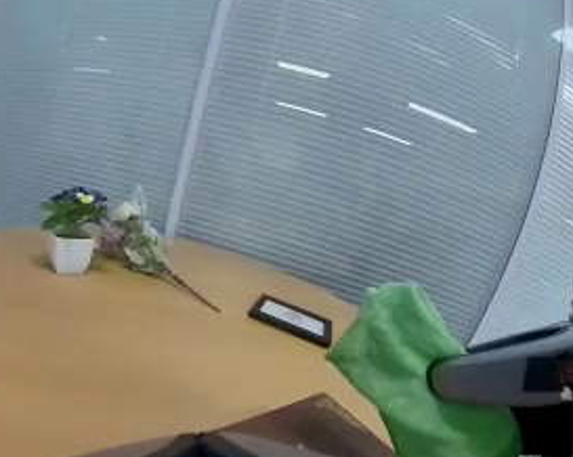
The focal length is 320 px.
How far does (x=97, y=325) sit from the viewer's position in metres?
0.336

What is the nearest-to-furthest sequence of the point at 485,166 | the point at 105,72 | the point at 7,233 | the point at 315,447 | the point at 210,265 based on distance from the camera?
the point at 315,447 < the point at 7,233 < the point at 210,265 < the point at 105,72 < the point at 485,166

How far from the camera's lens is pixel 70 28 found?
86.4 cm

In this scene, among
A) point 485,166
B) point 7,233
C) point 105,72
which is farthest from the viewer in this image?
point 485,166

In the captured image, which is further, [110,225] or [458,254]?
[458,254]

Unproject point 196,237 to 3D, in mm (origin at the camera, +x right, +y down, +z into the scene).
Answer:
(-282, 26, 975)

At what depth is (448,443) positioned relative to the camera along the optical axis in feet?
0.564

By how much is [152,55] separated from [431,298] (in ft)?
3.840

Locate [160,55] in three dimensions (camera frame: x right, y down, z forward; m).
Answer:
(-0.360, -0.555, 0.898)

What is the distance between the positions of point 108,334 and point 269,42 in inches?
36.27

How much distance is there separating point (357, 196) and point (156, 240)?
617 mm

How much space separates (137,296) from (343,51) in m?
0.891

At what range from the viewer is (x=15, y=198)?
0.915m

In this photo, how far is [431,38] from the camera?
0.933 metres

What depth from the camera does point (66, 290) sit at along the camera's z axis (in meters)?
0.388

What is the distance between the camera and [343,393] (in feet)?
1.336

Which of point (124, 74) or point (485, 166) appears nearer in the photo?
point (124, 74)

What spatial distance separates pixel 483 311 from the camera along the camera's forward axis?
104.2 centimetres

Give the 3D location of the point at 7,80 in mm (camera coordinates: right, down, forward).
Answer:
(-983, -614, 865)

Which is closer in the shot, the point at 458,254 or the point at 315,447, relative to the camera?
the point at 315,447

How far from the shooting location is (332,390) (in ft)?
1.315

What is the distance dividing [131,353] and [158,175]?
731 millimetres

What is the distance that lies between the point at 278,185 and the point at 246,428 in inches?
31.67
